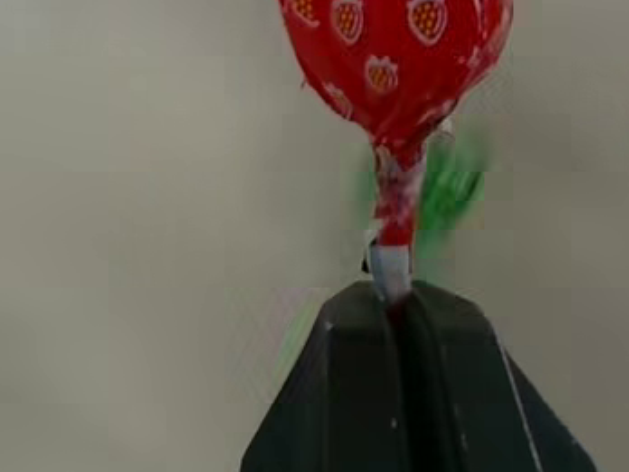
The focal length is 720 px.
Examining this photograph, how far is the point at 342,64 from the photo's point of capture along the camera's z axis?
0.09 m

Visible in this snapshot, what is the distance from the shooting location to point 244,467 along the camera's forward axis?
0.213 ft

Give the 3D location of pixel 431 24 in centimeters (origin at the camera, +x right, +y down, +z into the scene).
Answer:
(1.4, -2.5, 8.6)

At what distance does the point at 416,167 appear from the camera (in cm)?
9.7

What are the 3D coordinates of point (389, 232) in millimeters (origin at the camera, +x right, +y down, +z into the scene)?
(10, 0, 96)

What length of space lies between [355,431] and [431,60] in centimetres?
4.7

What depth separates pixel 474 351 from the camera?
72mm

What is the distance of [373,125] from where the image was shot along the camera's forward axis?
0.307 feet

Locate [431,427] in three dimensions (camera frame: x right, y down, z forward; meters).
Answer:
(0.011, 0.018, 0.066)

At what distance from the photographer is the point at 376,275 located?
9.2 cm

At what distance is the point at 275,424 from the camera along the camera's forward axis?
0.07m

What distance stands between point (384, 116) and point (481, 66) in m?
0.01

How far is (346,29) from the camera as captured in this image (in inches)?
3.50

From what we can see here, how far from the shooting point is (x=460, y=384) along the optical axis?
67 mm

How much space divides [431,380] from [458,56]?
0.04 meters
